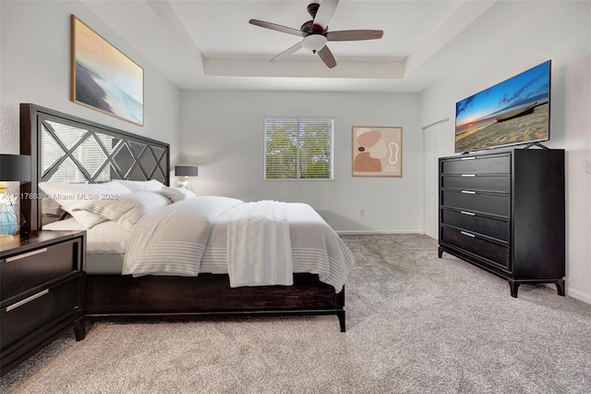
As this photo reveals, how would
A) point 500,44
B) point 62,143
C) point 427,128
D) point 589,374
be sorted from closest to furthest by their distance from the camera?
point 589,374 → point 62,143 → point 500,44 → point 427,128

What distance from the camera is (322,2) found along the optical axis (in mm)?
2082

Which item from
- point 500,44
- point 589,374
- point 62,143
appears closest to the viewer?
point 589,374

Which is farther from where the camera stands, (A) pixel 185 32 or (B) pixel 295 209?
(A) pixel 185 32

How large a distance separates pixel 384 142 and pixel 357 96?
963mm

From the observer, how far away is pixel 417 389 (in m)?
1.25

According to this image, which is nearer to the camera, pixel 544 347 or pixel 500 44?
pixel 544 347

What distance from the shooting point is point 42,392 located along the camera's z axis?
123 cm

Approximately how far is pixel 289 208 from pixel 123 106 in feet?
7.07

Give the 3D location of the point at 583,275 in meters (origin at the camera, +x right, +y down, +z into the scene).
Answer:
(2.37, 0.64, 2.17)

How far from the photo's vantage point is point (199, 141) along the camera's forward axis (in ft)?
15.2

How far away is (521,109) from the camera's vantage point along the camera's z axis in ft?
8.28

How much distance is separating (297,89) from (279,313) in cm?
384

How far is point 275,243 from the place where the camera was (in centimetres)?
174

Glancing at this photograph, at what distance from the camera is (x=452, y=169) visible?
10.0 ft

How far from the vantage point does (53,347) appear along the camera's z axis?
1.56m

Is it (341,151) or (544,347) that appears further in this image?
(341,151)

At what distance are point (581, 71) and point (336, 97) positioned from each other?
10.2 feet

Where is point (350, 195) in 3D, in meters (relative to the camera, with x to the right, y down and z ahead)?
(1.00, -0.03, 4.79)

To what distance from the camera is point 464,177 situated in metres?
2.86

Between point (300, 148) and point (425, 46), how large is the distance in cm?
236

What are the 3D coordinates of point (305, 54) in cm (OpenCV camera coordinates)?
(14, -206, 380)

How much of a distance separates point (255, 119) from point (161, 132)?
5.10 ft
